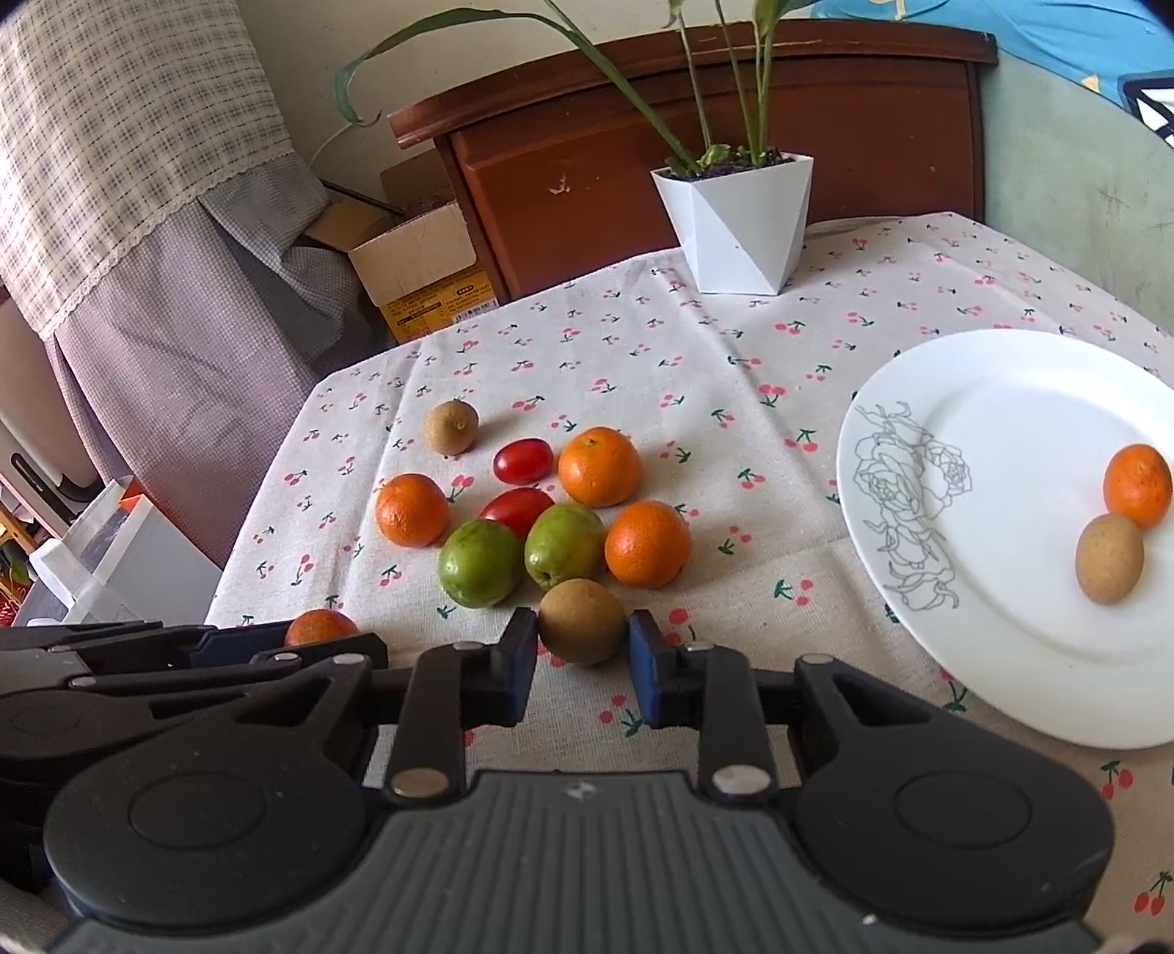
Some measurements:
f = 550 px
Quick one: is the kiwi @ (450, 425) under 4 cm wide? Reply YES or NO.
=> YES
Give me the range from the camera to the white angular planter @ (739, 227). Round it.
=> approximately 28 cm
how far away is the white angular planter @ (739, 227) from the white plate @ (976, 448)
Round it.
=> approximately 19 cm
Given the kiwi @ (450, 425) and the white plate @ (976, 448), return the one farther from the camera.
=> the kiwi
